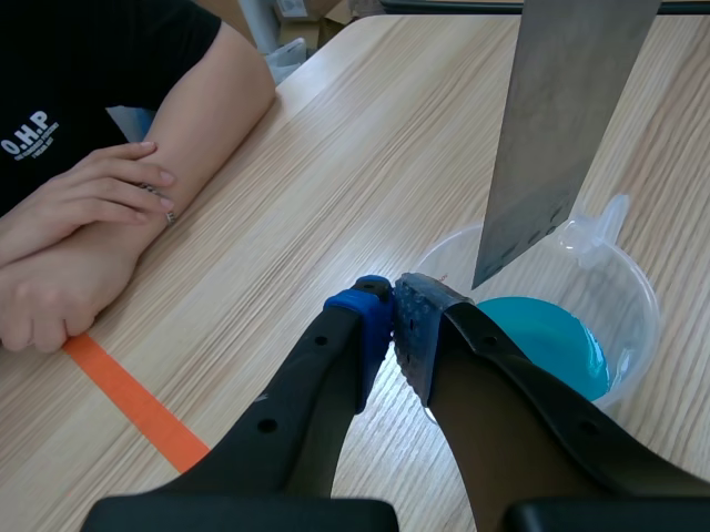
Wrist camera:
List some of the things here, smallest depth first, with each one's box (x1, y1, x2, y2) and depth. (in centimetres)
clear plastic cup: [416, 195, 660, 410], 26.4 cm
orange tape strip: [63, 334, 210, 472], 26.7 cm
cardboard box: [278, 0, 352, 51], 174.5 cm

